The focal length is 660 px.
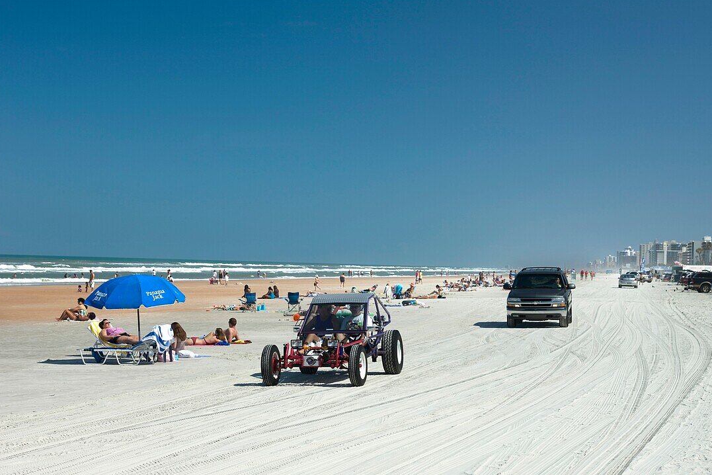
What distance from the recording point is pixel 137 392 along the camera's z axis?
10.1 m

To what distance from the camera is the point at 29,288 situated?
48.8 metres

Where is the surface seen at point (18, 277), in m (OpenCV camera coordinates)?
(-33.41, 3.96, 65.62)

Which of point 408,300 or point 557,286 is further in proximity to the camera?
point 408,300

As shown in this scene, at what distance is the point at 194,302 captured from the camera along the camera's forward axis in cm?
3587

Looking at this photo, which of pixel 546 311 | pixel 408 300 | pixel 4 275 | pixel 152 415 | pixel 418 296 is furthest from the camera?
pixel 4 275

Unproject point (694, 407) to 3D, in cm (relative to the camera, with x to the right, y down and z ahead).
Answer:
(437, 220, 854)

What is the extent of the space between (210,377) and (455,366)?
4.60m

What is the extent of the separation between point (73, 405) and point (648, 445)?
7.26m

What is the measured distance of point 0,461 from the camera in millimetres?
6272

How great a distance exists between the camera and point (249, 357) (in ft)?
47.8

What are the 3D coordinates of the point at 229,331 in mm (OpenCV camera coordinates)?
(-3286, 2436, 17245)

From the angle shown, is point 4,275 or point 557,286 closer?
point 557,286

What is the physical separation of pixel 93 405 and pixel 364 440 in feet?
13.9

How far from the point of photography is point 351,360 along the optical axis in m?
10.2

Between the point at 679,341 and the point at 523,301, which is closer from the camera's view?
the point at 679,341

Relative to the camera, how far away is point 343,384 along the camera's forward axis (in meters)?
10.8

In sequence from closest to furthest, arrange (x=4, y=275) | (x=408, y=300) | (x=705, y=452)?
(x=705, y=452)
(x=408, y=300)
(x=4, y=275)

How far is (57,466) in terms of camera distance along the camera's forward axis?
612 centimetres

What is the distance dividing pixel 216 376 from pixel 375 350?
2.88 m

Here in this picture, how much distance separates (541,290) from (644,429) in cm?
1427

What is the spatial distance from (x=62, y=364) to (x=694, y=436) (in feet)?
37.6

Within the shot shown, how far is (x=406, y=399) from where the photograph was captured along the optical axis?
9387 mm
